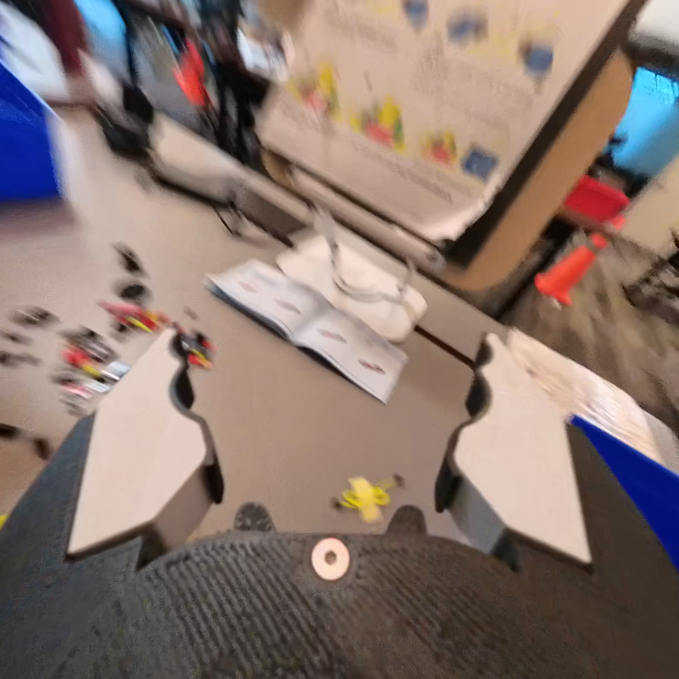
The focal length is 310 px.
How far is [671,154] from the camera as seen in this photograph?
432.5 cm

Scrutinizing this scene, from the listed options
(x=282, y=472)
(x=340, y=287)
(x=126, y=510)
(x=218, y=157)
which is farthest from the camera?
(x=218, y=157)

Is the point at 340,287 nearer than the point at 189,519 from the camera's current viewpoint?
No

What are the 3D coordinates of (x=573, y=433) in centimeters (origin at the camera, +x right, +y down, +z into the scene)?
(5.9, 2.4, 7.9)

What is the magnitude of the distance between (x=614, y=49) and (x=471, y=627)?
1.461ft

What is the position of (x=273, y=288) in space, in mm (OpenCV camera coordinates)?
(-93, -71, 428)

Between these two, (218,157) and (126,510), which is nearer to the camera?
(126,510)

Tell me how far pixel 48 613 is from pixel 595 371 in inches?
104.93

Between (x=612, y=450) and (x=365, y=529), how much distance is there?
23.2 centimetres

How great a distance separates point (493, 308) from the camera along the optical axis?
224.4 cm

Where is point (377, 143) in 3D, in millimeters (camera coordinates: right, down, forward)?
(41, -217, 346)

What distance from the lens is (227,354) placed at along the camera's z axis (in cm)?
33.8

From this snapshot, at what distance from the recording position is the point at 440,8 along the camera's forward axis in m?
0.317

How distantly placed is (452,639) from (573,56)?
0.438 meters

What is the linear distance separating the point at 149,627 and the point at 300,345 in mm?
334

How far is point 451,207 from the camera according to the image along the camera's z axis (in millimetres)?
334

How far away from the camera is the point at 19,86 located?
0.408 meters

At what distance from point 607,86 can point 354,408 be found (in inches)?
15.10

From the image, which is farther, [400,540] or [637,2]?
[637,2]

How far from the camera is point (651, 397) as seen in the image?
2.048 m

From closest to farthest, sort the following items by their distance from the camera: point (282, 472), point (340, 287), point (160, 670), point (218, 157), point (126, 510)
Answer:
point (160, 670) < point (126, 510) < point (282, 472) < point (340, 287) < point (218, 157)

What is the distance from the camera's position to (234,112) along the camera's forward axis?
2367 mm

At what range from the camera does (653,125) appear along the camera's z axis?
425.5cm
